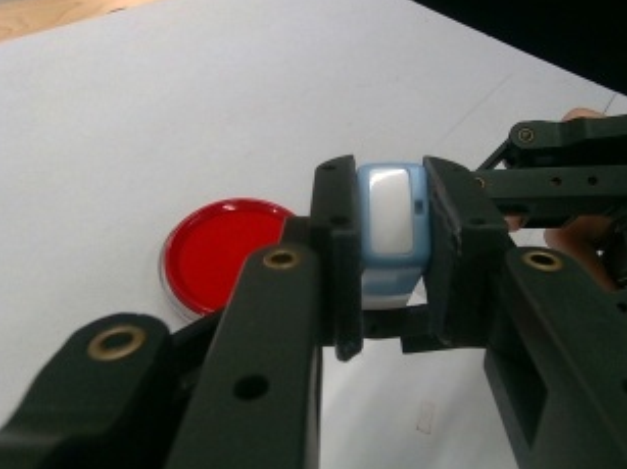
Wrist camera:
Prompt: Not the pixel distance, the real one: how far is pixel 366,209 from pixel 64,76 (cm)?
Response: 32.8 centimetres

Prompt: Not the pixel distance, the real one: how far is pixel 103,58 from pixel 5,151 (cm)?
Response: 12.3 centimetres

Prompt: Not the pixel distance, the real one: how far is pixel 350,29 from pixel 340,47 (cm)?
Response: 4.4 centimetres

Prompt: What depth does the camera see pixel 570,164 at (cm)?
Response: 13.0 centimetres

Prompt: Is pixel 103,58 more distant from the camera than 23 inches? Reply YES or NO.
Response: NO

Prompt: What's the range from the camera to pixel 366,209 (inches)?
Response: 4.0 inches

